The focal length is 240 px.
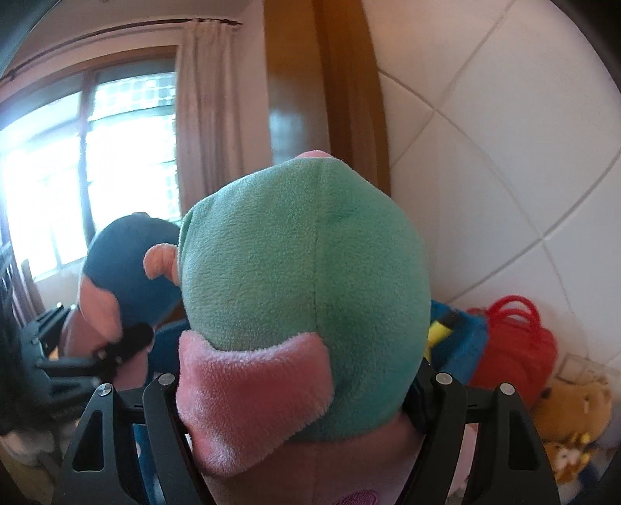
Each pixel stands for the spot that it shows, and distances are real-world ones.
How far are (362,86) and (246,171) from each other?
0.986 meters

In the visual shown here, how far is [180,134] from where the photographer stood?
3.344 ft

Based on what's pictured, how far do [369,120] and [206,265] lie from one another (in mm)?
626

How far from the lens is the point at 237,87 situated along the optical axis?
3.801 feet

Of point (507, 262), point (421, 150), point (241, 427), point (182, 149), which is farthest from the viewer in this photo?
point (182, 149)

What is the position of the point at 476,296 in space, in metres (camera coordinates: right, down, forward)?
(0.437, 0.083, 0.495)

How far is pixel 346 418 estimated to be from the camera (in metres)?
0.062

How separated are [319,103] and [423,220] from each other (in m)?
0.426

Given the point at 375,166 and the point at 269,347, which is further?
the point at 375,166

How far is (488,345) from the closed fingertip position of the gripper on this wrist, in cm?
45.1

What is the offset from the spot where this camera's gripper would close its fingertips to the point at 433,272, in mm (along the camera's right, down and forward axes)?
(347, -15, 459)

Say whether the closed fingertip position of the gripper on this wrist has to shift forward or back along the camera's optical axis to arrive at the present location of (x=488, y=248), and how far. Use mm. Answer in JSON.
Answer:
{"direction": "forward", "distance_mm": 316}

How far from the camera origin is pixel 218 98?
3.519 ft

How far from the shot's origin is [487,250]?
450 mm

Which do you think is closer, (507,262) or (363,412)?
(363,412)

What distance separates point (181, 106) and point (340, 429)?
4.773ft

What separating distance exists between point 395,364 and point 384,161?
65.2 centimetres

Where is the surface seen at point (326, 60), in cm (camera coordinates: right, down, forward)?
(6.1, -58.6, 50.0)

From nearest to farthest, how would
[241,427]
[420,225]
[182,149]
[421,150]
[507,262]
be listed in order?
[241,427], [507,262], [421,150], [420,225], [182,149]

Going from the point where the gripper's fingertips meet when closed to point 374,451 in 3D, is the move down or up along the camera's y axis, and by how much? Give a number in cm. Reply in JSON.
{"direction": "down", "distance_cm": 2.8}

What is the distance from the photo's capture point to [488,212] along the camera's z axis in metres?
0.426

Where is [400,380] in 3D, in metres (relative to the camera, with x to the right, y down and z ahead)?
(0.030, 0.037, 0.065)

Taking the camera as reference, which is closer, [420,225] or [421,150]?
[421,150]

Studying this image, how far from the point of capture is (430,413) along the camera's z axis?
0.198 feet

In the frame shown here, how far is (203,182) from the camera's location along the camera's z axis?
3.697 feet

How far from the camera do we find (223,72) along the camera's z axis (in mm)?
1045

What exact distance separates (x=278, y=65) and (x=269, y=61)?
0.249 feet
